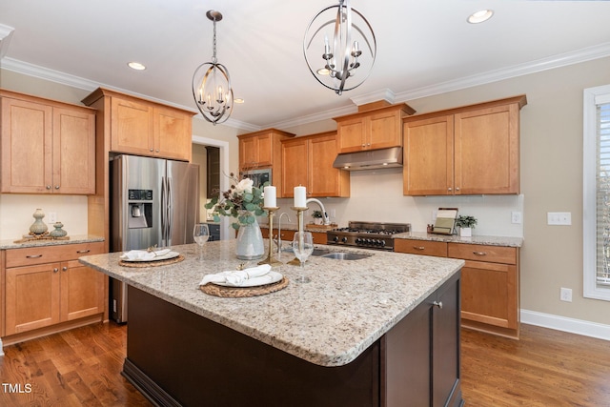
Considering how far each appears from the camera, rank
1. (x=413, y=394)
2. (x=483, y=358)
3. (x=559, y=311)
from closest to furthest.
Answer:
(x=413, y=394) → (x=483, y=358) → (x=559, y=311)

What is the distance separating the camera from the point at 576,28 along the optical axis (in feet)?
8.20

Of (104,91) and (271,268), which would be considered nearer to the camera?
(271,268)

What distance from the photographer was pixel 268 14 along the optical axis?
7.63ft

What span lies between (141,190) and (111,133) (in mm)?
646

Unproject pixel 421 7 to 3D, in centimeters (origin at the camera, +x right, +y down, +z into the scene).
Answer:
(83, -140, 223)

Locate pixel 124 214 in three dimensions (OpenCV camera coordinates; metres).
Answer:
(-1.84, 0.12, 3.20)

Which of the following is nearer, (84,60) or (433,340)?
(433,340)

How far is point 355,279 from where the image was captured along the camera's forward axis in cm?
140

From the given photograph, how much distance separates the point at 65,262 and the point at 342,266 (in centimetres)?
282

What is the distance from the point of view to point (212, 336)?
147cm

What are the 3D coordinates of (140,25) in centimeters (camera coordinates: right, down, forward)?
(-128, -139, 245)

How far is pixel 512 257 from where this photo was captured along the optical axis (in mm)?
2768

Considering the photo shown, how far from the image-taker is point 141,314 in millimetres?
1973

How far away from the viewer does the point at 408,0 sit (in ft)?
7.10

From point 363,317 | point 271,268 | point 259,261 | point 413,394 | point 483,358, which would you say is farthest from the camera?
point 483,358

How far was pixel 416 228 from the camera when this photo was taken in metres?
3.85

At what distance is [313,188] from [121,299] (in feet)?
8.75

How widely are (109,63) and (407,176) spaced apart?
3351mm

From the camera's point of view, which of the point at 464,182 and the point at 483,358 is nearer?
the point at 483,358

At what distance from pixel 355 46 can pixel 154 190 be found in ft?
8.88

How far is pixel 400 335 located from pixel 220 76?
330 cm

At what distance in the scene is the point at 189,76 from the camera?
11.2ft
